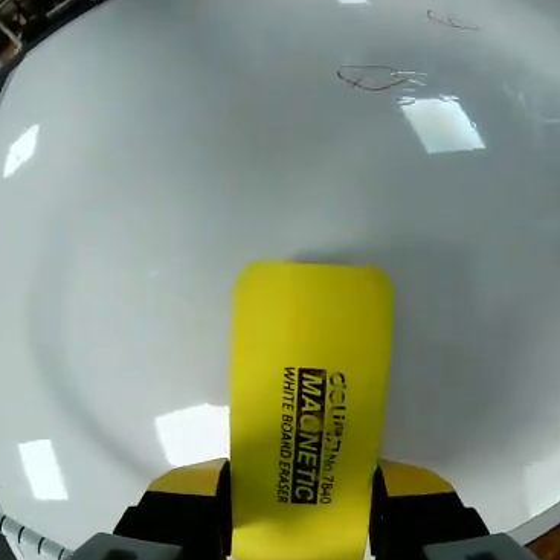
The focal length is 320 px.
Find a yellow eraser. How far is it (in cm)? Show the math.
Location: (312, 324)
Endpoints: (230, 414), (381, 420)
Apparent size = √((381 - 230)² + (420 - 414)²) = 151 px
Physical size ≈ 4.4 cm
Distance = focal length × physical size / apparent size = 320 × 4.4 / 151 = 9.3 cm
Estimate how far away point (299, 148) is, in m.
0.138
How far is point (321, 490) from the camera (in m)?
0.087
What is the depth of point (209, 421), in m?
0.130
